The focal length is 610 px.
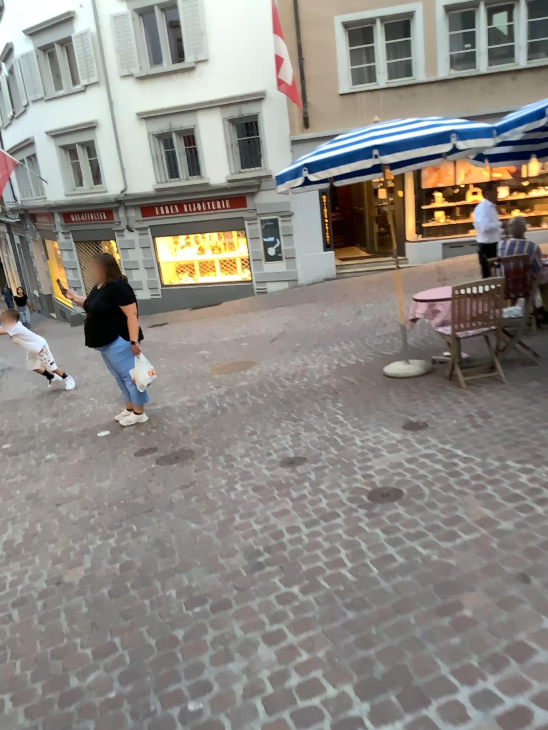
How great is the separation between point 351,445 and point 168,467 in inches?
53.3

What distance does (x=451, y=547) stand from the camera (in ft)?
8.91

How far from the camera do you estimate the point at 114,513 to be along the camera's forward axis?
3.80 metres

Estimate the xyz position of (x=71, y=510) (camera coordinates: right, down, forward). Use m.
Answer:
(-1.32, 1.01, 3.99)

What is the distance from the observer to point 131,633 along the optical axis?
8.26 feet

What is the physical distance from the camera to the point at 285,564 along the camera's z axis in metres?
2.83

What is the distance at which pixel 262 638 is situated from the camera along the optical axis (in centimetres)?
232

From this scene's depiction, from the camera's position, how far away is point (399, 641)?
7.09ft

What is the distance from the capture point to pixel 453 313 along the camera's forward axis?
16.2 ft

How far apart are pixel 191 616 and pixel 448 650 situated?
1.06 m

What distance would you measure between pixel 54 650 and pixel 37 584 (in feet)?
2.18

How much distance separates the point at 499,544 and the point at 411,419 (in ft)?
6.28

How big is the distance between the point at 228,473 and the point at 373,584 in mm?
1763

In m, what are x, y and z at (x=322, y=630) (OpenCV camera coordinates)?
(0.19, 1.04, 2.31)

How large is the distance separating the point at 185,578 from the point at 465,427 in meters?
2.25

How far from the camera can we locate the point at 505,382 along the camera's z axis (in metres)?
4.98

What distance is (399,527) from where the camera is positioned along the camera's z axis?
2.98m

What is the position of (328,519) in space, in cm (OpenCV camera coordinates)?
(29, 86, 321)
